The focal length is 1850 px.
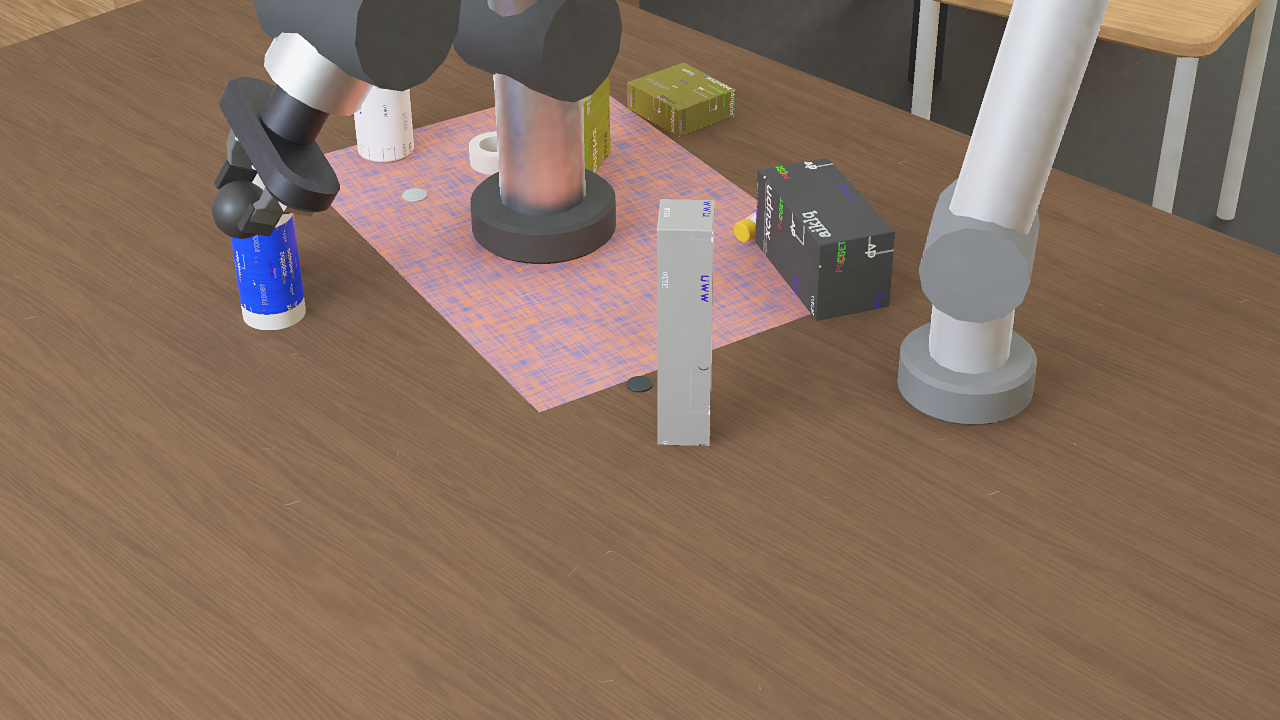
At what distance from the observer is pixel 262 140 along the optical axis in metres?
1.300

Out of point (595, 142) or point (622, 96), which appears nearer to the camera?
point (595, 142)

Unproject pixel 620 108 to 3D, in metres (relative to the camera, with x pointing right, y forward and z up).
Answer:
(-0.019, 1.835, 0.250)

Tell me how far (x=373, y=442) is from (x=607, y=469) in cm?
17.8

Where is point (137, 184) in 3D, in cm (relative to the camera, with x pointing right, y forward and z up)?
(-46.5, 171.3, 16.3)

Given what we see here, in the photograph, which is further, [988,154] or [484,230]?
[484,230]

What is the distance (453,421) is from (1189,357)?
58.2cm

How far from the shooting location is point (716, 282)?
61.50 inches

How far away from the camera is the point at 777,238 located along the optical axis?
156.0 centimetres

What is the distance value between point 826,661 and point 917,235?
551 millimetres

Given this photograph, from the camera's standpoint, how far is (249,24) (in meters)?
2.011

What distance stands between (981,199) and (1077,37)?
5.42 inches

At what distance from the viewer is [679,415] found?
1.356m

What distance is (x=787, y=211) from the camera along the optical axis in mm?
1526

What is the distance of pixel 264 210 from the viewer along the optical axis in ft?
4.339

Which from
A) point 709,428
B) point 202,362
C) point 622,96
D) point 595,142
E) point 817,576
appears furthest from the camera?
point 622,96

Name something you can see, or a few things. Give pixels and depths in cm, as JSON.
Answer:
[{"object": "box", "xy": [681, 99], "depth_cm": 178.4}, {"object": "ball", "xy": [234, 206], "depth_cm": 133.6}]

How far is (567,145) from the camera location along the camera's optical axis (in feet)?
5.120
